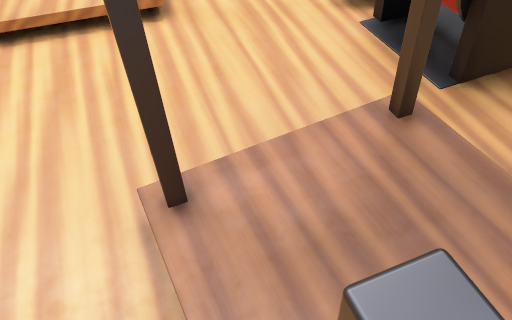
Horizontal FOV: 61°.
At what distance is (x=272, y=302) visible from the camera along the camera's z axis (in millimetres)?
434

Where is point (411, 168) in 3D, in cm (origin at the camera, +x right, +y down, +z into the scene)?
(19.6, 1.1, 55.0)

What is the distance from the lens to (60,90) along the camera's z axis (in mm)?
795

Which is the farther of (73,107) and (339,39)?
(339,39)

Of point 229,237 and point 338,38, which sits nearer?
point 229,237

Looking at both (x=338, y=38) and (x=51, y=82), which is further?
(x=338, y=38)

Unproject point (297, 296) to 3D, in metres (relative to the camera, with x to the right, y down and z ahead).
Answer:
(0.042, 0.137, 0.437)

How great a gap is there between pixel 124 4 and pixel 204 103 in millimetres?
401

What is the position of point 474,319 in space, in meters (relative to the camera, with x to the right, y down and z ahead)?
(0.040, 0.029, 0.080)

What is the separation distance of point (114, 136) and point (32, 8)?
43.9 centimetres

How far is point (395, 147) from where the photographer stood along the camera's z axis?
1.896 feet

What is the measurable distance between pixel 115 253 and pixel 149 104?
0.734 feet

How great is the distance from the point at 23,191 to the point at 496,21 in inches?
29.61

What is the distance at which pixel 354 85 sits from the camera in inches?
29.95

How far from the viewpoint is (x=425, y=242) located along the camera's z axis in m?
0.474

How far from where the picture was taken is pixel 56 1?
0.943 metres

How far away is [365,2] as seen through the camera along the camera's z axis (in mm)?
974

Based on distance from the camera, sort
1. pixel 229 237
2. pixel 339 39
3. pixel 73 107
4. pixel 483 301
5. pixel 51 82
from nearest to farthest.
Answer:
1. pixel 483 301
2. pixel 229 237
3. pixel 73 107
4. pixel 51 82
5. pixel 339 39

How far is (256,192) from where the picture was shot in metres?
0.536

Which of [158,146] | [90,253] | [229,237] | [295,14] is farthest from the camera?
[295,14]

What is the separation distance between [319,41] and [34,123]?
0.545m

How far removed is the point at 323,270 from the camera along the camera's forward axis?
0.456m

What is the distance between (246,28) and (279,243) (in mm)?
574
